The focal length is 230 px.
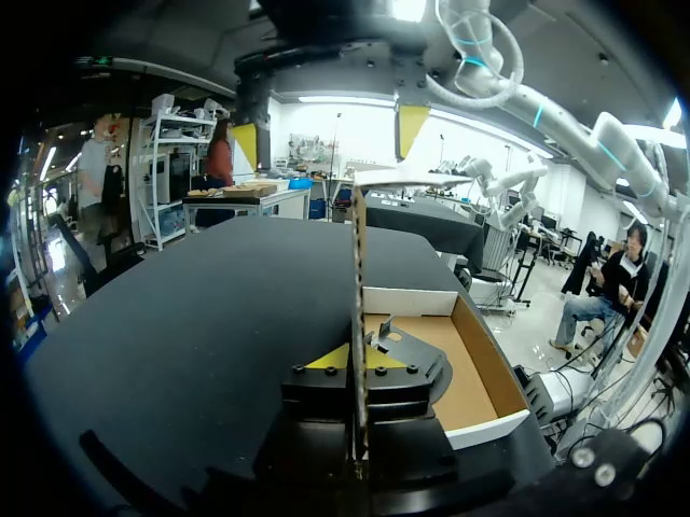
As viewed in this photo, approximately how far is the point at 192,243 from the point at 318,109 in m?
4.814

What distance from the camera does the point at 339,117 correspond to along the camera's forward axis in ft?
10.600

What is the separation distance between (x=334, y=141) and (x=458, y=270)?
371.9 centimetres

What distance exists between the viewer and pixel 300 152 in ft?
14.284

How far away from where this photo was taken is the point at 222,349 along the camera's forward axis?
0.208 metres

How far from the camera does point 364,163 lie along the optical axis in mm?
4349

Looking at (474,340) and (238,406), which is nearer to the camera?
(238,406)

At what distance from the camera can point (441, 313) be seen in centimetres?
29.3

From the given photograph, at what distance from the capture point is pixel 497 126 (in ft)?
10.726

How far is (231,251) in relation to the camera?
0.457 metres

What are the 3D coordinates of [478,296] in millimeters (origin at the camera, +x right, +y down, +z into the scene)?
(961, 236, 1580)

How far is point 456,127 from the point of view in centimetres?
379.7

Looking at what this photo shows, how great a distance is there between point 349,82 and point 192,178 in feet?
10.887

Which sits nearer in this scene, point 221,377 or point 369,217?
point 221,377

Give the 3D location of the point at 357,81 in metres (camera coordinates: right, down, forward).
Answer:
(0.044, -3.579, 3.296)

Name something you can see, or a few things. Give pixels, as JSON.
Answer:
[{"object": "lid", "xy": [358, 280]}]

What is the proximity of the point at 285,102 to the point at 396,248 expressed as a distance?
5.150 meters

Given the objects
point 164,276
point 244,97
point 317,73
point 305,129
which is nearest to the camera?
point 244,97
